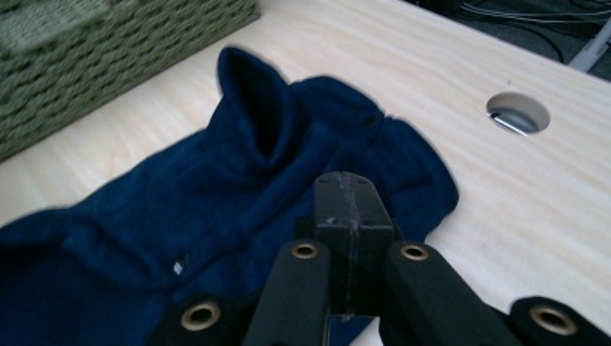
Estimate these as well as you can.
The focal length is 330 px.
[INFO] camera-to-garment at pixel [215, 205] distance (centimeters): 25.2
[INFO] pixel [336, 133] depth value (centimeters): 27.3
[INFO] lens-to-pixel [182, 200] distance (centimeters): 25.3
[INFO] distance between pixel [336, 133] and pixel [52, 248] (centimeters): 22.8
